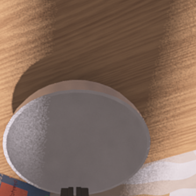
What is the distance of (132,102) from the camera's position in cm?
29.2

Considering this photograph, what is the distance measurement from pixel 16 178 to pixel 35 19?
22.5 centimetres

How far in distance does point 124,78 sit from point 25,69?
0.10 meters

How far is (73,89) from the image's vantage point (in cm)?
20.7

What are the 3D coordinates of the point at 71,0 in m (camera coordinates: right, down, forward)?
(-0.023, -0.085, 0.223)

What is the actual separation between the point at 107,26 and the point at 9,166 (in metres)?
0.22

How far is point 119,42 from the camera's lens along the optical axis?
24.9 centimetres

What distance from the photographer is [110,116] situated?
0.960 feet

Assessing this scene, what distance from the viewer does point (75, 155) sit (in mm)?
308

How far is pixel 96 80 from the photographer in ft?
0.89

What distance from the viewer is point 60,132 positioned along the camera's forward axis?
11.91 inches

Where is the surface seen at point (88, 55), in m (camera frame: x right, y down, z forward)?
(-0.009, -0.042, 0.255)

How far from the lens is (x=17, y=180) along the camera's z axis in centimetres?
35.0
